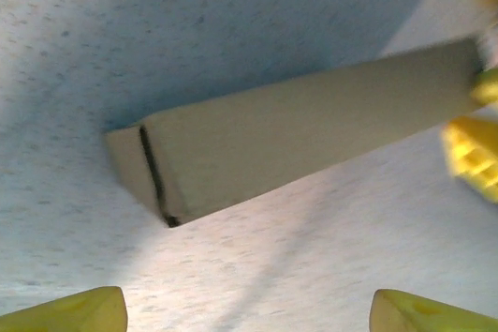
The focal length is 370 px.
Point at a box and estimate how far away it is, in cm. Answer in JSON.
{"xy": [191, 160], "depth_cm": 13.0}
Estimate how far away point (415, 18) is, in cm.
36.8
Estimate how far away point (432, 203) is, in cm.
42.8
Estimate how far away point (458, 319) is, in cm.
7.2
